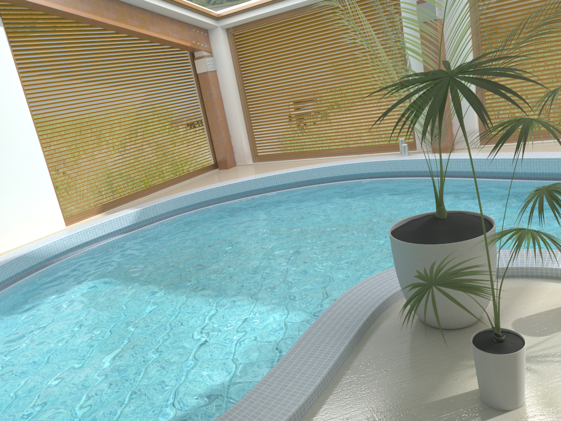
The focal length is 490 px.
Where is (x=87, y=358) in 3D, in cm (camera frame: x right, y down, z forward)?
(-168, 129, 423)

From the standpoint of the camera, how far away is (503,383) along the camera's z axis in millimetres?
2329

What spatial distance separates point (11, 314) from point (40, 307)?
310mm

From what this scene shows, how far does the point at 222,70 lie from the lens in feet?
35.3

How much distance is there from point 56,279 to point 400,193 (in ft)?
16.6

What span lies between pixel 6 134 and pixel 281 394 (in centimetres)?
668

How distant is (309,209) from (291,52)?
423cm

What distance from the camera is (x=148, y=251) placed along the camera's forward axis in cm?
695

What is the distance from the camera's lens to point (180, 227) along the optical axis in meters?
7.92

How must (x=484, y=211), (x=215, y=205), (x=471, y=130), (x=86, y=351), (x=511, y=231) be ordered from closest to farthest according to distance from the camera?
1. (x=511, y=231)
2. (x=86, y=351)
3. (x=484, y=211)
4. (x=471, y=130)
5. (x=215, y=205)

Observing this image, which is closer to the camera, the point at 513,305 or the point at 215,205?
the point at 513,305

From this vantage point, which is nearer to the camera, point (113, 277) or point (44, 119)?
point (113, 277)

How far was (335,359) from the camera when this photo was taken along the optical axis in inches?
115

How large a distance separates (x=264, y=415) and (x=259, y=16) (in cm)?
895

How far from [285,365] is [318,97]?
7.99m

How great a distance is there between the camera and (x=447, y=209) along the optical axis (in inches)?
249

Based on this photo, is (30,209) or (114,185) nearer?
(30,209)

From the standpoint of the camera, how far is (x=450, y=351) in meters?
2.93

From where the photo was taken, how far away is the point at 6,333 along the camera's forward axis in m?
5.08

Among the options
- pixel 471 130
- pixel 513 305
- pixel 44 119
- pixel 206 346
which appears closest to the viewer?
pixel 513 305

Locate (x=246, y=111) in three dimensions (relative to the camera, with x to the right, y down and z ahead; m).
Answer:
(-0.76, -2.24, 11.02)

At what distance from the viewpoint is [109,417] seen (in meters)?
3.35

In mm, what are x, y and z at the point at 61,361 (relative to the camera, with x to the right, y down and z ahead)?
(-1922, 1325, 4266)
